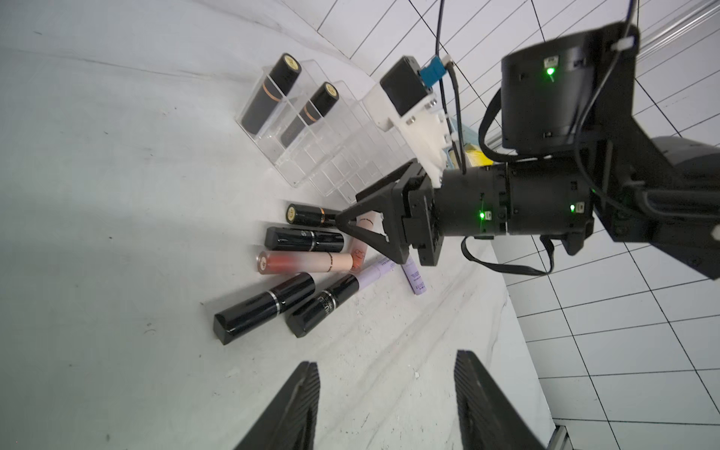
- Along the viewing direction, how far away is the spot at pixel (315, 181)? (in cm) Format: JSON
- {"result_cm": 29.2}
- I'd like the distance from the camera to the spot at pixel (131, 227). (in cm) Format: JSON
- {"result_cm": 15.8}
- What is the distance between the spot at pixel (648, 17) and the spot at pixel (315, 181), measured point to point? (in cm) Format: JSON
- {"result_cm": 79.5}
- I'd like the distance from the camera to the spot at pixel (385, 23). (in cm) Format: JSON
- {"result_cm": 46.2}
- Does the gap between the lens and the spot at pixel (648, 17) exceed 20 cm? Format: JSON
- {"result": true}
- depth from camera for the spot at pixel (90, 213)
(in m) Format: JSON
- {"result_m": 0.147}
